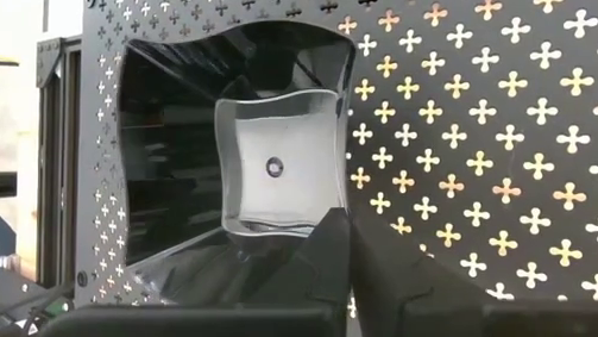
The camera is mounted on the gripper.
How distant is the spot at pixel (495, 218) from the wavy-edged plate near (239, 143), in inches? Roughly is fine. Number only. 4
Can you measure the spot at pixel (289, 101) to the spot at pixel (275, 156), in inches? Roughly is fine. Number only. 1
Quick one: depth of the spot at pixel (275, 156), in inches? Roughly is fine. Number only. 6
Which is closer to where the photo was taken from, the spot at pixel (107, 247) or the spot at pixel (163, 148)? spot at pixel (163, 148)
